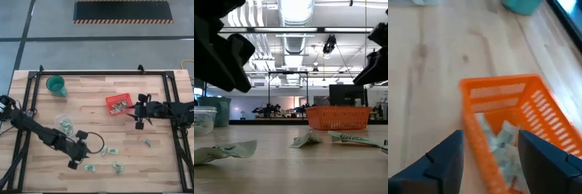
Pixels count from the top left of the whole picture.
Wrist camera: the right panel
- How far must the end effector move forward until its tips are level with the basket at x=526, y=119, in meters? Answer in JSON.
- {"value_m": 0.148}
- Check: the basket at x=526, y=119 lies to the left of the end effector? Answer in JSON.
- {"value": false}
